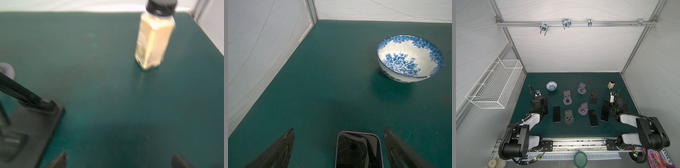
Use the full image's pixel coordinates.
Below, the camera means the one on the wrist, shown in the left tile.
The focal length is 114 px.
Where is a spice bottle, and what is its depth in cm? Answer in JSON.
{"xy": [153, 40], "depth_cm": 18.0}
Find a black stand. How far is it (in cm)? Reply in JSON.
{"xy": [8, 136], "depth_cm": 11.0}
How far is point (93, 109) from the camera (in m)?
0.18
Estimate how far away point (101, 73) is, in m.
0.23
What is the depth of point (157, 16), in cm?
15.8
